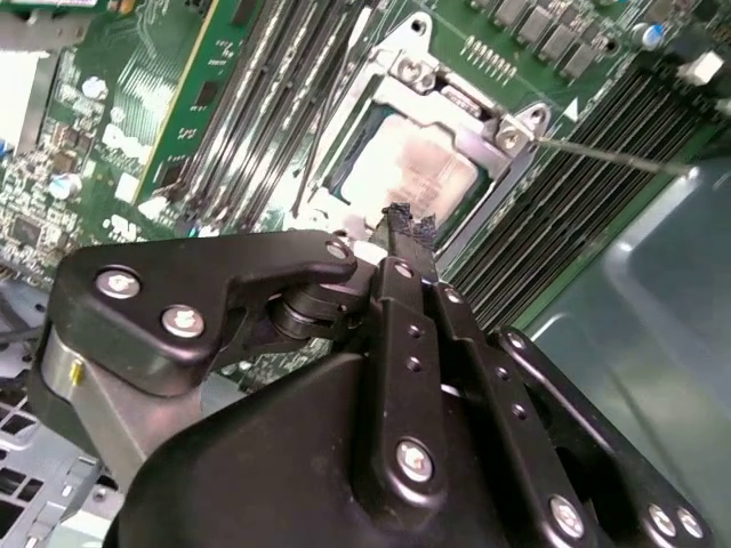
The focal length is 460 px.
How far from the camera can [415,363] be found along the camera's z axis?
0.276 ft

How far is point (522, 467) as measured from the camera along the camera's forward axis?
0.230ft

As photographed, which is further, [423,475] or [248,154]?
[248,154]

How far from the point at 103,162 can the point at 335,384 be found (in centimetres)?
16.3

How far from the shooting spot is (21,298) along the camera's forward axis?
0.234 metres

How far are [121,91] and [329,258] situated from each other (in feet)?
0.411

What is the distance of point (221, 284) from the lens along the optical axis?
0.271 ft

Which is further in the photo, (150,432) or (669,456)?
(669,456)

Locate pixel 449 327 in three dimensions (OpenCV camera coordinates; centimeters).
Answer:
(2.1, 1.3, 10.9)

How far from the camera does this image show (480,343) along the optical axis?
10.3 centimetres

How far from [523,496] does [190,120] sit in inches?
5.96

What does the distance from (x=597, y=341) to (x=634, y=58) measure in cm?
10.6

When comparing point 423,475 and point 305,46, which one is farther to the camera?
point 305,46

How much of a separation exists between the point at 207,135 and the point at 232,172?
0.017 m

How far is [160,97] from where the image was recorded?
0.174 metres

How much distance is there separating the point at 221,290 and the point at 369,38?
0.395 ft

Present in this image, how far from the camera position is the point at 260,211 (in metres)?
0.193

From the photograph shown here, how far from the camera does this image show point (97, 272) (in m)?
0.071

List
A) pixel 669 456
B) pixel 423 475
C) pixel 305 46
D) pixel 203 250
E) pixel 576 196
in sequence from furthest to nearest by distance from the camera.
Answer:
1. pixel 576 196
2. pixel 305 46
3. pixel 669 456
4. pixel 203 250
5. pixel 423 475

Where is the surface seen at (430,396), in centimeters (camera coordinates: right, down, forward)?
(1.1, 2.1, 7.6)

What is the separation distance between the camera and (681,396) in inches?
5.44

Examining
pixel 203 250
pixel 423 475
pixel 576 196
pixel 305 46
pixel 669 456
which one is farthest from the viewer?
pixel 576 196

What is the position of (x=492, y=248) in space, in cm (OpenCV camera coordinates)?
(5.6, -1.0, 19.8)
